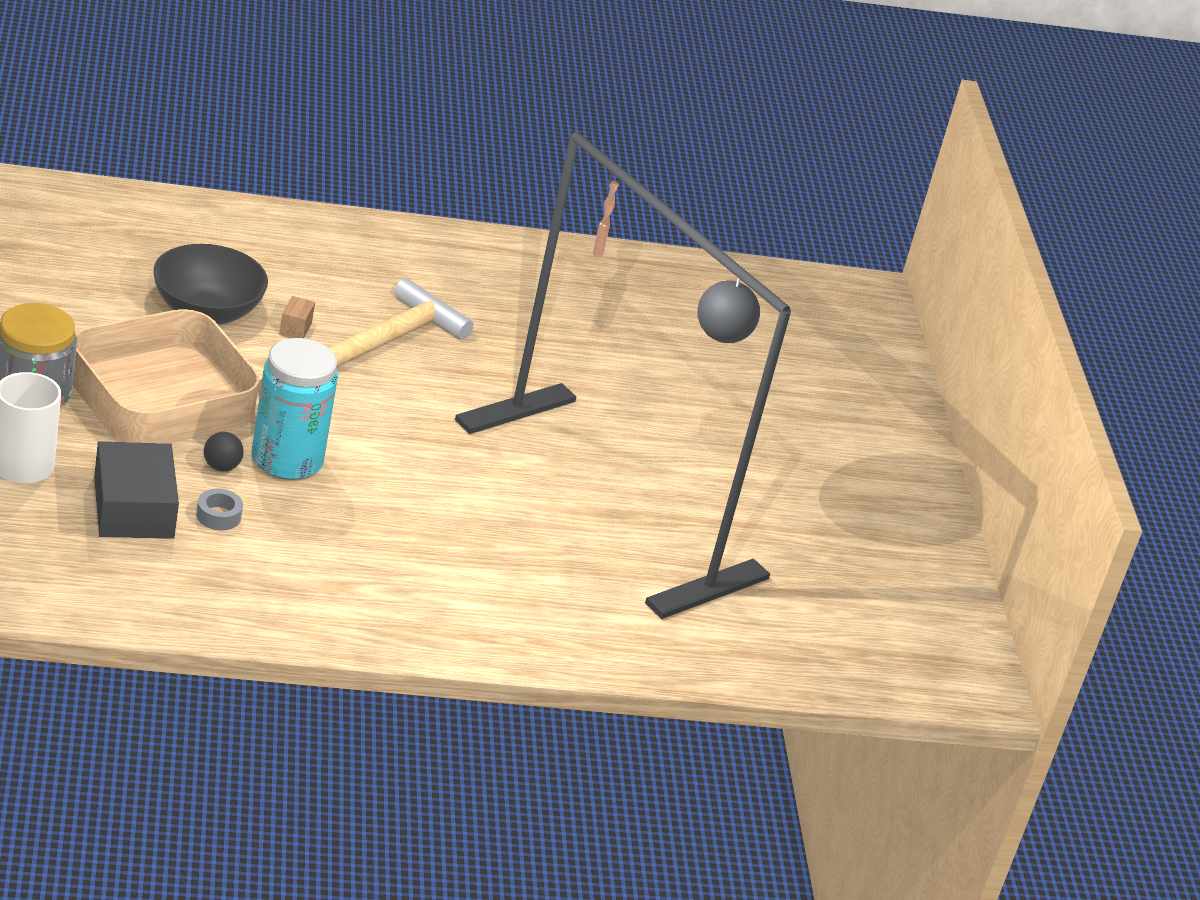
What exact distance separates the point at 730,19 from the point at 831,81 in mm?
290

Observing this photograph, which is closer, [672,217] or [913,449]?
[672,217]

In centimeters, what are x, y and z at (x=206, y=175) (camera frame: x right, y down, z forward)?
(-71.7, -50.0, 502.8)

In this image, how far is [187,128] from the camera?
16.879 ft

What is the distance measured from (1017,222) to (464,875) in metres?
1.180

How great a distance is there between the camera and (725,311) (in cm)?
290.4

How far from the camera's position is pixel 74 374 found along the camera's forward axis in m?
3.160

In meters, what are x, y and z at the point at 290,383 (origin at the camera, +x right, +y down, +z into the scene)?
(-0.340, -0.073, 3.029)

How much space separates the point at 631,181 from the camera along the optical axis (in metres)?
3.007

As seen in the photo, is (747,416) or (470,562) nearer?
(470,562)

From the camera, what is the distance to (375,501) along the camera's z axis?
3.108 metres

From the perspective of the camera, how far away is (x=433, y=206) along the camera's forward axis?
200.46 inches

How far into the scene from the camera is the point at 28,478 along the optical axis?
3013 millimetres

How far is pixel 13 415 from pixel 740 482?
786 millimetres

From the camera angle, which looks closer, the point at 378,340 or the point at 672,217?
the point at 672,217

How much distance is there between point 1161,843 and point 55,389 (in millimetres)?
1890

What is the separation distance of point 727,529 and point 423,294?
1.943ft

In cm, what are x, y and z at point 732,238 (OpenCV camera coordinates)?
(25.0, -39.9, 520.4)

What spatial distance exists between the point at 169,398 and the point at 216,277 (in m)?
0.246

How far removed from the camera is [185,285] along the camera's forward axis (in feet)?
11.019

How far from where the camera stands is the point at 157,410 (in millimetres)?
3159
